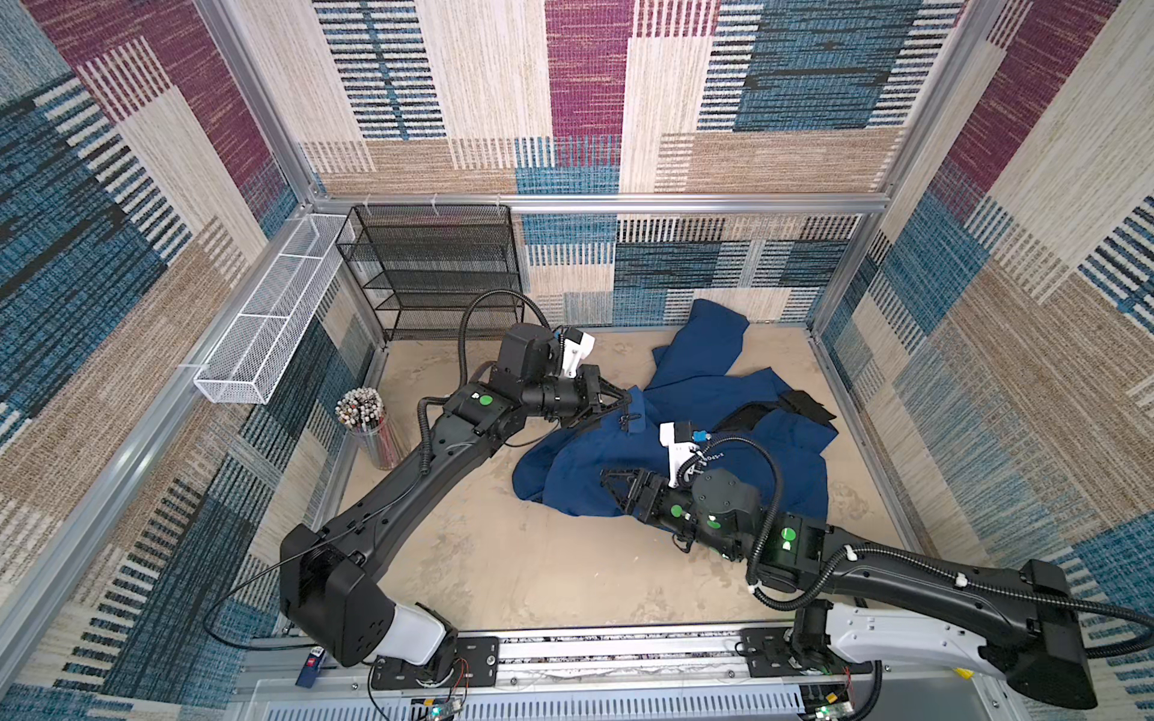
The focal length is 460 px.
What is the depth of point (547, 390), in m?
0.620
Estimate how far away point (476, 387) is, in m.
0.567
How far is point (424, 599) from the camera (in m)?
0.814
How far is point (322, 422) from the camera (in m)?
0.998
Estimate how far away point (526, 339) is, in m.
0.565
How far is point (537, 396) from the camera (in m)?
0.616
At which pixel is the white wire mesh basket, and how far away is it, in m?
(245, 366), 0.712 m
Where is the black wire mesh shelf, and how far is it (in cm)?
(427, 271), 111.9 cm
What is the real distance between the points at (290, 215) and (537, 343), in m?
0.677
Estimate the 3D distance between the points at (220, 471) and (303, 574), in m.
0.406
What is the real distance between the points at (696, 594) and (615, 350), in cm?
59.5
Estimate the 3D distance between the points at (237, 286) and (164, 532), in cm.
38.8
